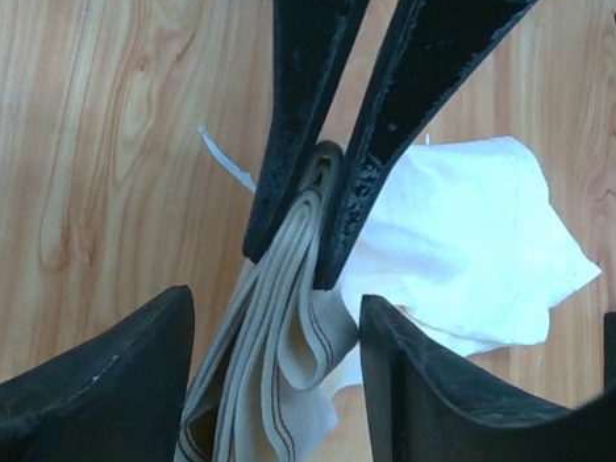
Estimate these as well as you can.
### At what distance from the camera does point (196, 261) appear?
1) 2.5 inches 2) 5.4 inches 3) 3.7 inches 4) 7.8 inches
4)

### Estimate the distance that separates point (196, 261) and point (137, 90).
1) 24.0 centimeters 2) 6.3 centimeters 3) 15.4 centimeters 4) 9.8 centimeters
2)

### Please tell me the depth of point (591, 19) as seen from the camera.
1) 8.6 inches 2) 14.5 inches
2)

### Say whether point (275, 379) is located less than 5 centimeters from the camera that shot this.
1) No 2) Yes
1)

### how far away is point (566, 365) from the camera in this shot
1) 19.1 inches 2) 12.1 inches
2)

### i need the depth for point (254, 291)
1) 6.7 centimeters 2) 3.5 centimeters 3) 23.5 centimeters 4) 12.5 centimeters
4)

